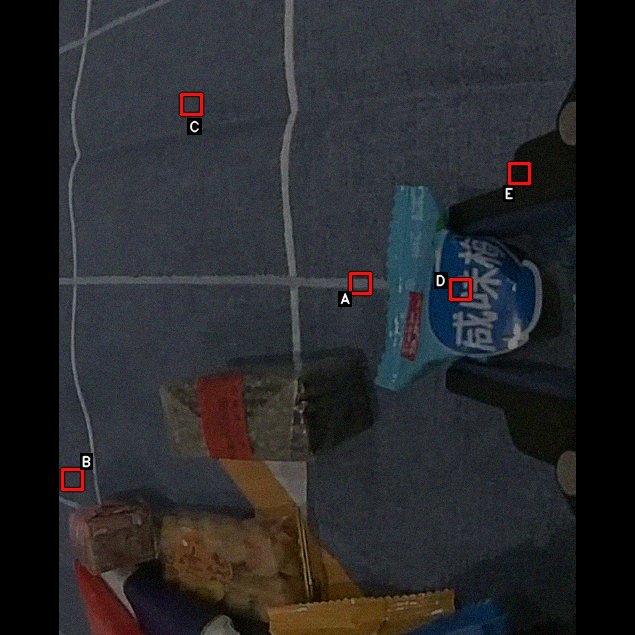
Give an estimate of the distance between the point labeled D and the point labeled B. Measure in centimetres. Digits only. 26.0
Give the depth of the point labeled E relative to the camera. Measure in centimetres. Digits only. 9.3
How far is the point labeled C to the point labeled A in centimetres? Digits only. 10.1
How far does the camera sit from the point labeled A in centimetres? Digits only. 18.1
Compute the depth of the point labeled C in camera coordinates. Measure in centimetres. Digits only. 21.0
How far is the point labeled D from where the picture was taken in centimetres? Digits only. 10.7
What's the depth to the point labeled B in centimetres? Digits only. 28.5
